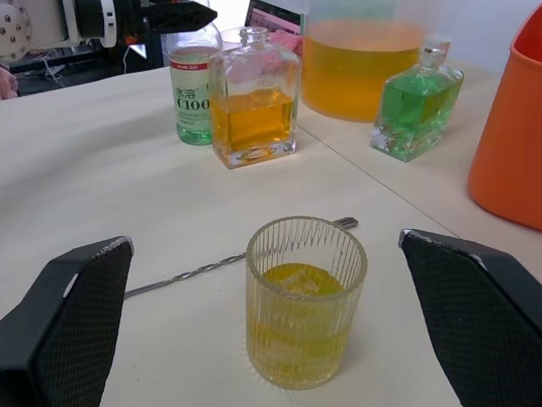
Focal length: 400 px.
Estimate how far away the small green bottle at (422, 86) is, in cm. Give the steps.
Actual span: about 13.0 cm
Edges: (396, 157), (440, 42)
Apparent span = sqrt((440 - 396)^2 + (157 - 42)^2) = 123 px
Depth = focal length * actual span / apparent span = 400 * 13.0 / 123 = 42.3 cm
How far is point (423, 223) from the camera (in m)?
0.384
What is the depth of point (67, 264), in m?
0.074
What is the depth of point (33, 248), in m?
0.357
